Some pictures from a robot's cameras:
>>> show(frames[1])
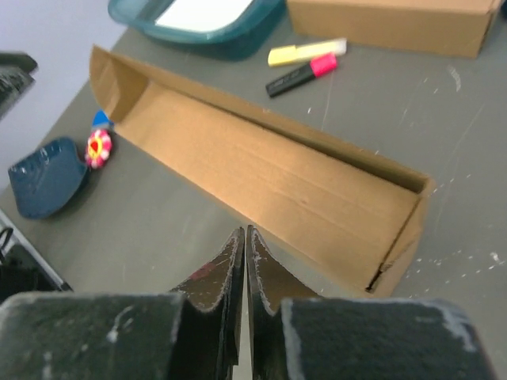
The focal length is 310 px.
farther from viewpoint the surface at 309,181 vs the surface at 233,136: The surface at 233,136
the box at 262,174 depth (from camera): 20.9 cm
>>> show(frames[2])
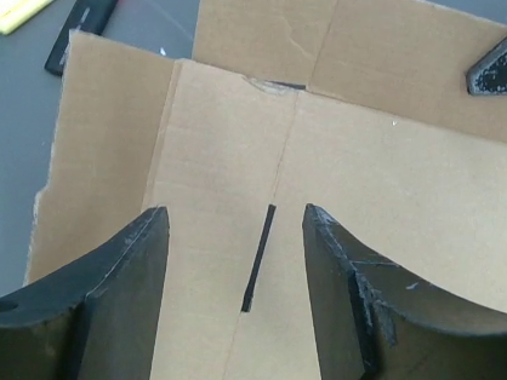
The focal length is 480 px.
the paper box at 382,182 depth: 24.1 cm
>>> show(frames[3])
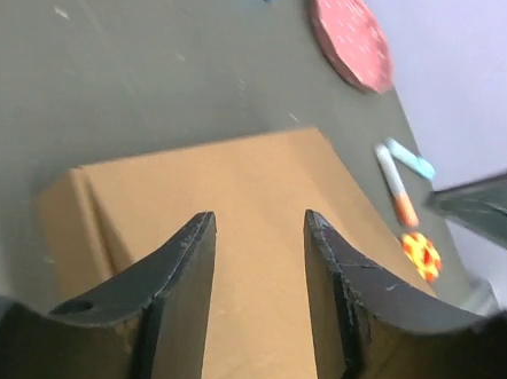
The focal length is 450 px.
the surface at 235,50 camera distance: 48.2 cm
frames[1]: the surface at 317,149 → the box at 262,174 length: 4.0 cm
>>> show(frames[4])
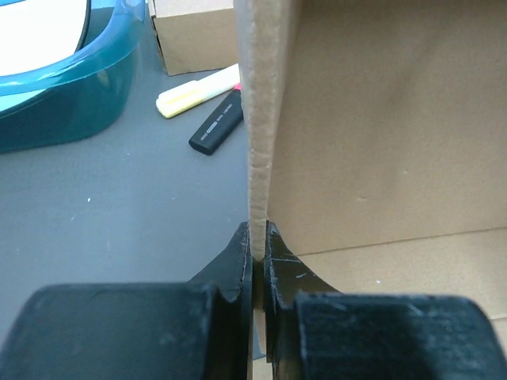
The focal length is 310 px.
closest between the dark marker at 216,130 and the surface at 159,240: The surface at 159,240
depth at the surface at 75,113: 25.6 cm
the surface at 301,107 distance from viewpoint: 13.7 cm
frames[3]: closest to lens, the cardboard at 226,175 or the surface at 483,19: The cardboard at 226,175
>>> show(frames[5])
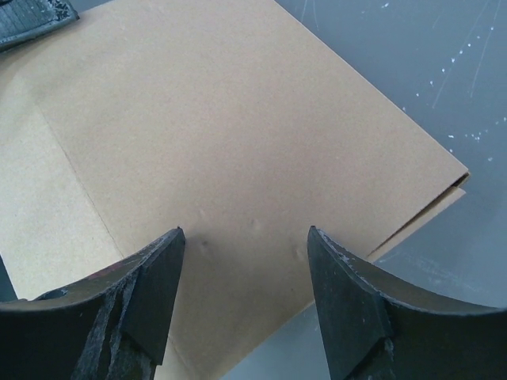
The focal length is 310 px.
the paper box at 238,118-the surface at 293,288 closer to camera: The surface at 293,288
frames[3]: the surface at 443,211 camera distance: 33.5 cm
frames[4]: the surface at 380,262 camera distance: 20.4 cm
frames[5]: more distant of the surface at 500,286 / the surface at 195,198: The surface at 500,286
